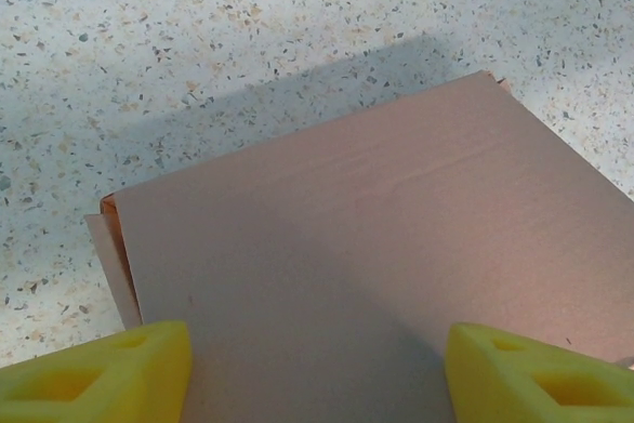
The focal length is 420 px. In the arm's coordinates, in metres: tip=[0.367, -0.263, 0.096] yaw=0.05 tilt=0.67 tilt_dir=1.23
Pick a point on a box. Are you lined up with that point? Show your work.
Box: pixel (319, 253)
Going straight down, the gripper lands at: (311, 339)
Gap right in the image ~ 0.006 m
Gap up in the image ~ 0.020 m
Image right, in the arm's axes = (cos(yaw), sin(yaw)) = (cos(0.05), sin(0.05)) = (0.999, 0.050)
Image up, in the arm's axes = (-sin(yaw), cos(yaw)) = (-0.050, 0.999)
Move = gap right * image right + gap up * image up = 0.006 * (0.999, 0.050) + 0.020 * (-0.050, 0.999) = (0.005, 0.020) m
Target = tip + move = (0.367, -0.263) + (0.005, 0.020) = (0.372, -0.243) m
Length of the move = sqrt(0.005**2 + 0.020**2) = 0.021 m
Lined up (within 0.02 m)? 0.021 >= 0.02, so no
